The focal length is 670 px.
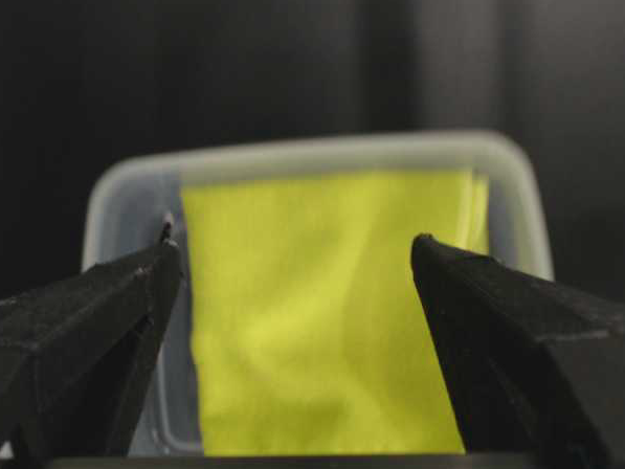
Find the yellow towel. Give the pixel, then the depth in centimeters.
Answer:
(328, 314), 31.4 centimeters

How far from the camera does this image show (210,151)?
389mm

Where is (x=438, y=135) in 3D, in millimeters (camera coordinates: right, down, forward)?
(73, -57, 385)

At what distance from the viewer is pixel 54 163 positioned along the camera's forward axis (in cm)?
39.3

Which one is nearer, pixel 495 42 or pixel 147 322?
pixel 147 322

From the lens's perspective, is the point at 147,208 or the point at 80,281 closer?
the point at 80,281

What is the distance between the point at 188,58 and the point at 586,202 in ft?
0.806

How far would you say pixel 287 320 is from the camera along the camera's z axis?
0.312 meters

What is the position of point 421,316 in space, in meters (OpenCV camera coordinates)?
(0.051, 0.039, 0.316)

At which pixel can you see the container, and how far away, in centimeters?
(123,204), 34.4 centimeters

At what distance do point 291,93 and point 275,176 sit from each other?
0.078 m

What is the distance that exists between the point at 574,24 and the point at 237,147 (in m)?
0.210

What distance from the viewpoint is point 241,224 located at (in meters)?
0.327

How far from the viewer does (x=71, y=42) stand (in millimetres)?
402

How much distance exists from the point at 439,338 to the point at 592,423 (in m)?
0.059

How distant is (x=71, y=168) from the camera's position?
0.392 meters

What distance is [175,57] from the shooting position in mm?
398

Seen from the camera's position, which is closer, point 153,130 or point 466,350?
point 466,350

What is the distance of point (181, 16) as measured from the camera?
40.1 cm
